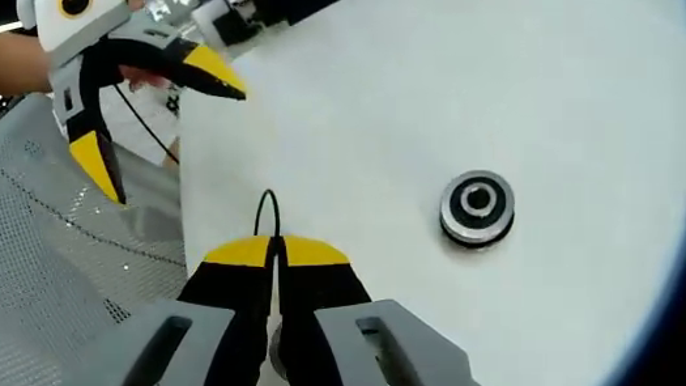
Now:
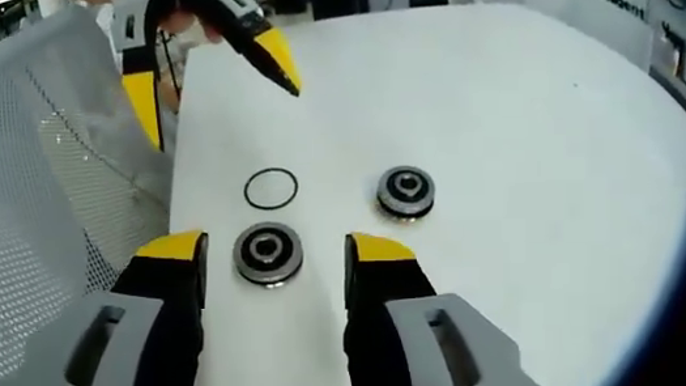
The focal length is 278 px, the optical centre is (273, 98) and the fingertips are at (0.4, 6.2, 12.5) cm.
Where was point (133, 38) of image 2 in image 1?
[73, 107]
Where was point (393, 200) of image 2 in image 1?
[463, 228]
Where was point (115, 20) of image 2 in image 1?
[56, 97]
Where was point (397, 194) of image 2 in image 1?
[467, 217]
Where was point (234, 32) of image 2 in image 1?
[168, 65]
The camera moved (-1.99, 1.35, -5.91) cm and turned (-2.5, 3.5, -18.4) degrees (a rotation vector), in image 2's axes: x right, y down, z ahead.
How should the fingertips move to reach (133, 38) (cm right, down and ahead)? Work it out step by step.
Match in image 1: (73, 107)
Lens distortion: too large to triangulate
Depth: about 16.5 cm
Right of the camera: about -9.3 cm
Down from the camera: about -4.0 cm
Offset = (right, down, depth) - fingertips = (-9.3, -4.0, 16.5) - (0.4, 6.2, 12.5) = (-9.7, -10.2, 4.0) cm
If I closed now, would that point be between the fingertips? no
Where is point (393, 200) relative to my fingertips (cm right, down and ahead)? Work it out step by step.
Match in image 1: (463, 228)
Lens distortion: too large to triangulate
Depth: about 16.2 cm
Right of the camera: about 7.9 cm
Down from the camera: about 6.8 cm
Offset = (right, down, depth) - fingertips = (7.9, 6.8, 16.2) - (0.4, 6.2, 12.5) = (7.5, 0.6, 3.7) cm
If I closed now, would that point be between the fingertips? no
